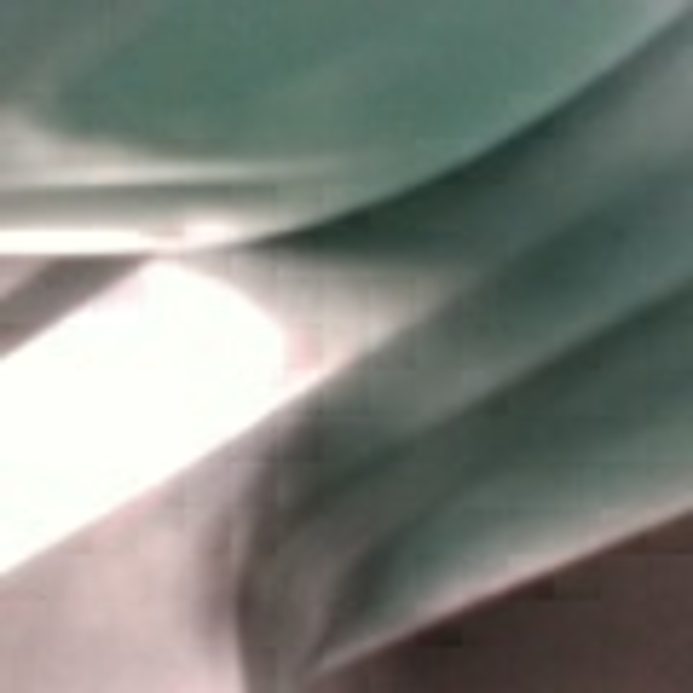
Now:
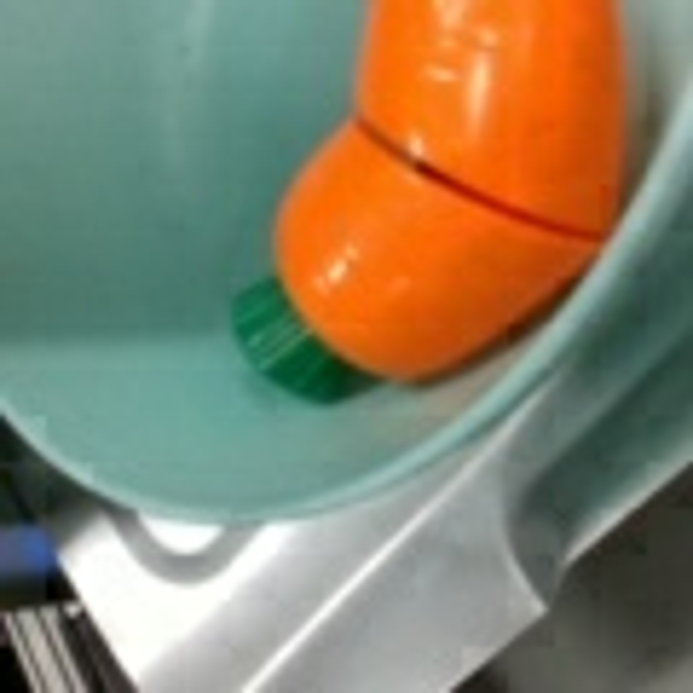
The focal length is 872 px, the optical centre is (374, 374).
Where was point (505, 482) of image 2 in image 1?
[269, 483]
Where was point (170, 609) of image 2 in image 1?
out of view
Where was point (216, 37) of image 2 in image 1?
out of view
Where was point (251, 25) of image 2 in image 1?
out of view
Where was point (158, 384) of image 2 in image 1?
out of view
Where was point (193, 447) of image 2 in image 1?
out of view
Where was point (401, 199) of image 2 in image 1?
out of view
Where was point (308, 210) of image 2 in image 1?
out of view
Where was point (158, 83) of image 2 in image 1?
out of view
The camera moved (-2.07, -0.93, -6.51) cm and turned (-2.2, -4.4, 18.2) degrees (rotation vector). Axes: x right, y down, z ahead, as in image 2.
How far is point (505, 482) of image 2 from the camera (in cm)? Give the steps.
Same point in image 1: (269, 483)
Lens distortion: small
Corrected for the turn = (269, 483) rotated by (2.2, 4.4, -18.2) degrees = (369, 466)
Shift in x = 369 - 505 = -136 px
Pixels from centre = 369 - 374 = -5 px
Depth = (focal length × move right - pixels from centre × move ahead) / shift = (872 × (-2.07) - (-5) × (-6.51)) / (-136) = (-1805.04 - 32.55) / (-136) = -1837.59 / (-136) = 13.5 cm
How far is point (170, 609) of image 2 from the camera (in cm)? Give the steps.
Same point in image 1: out of view, so can't triangulate
Estimated depth ≈ 17.9 cm
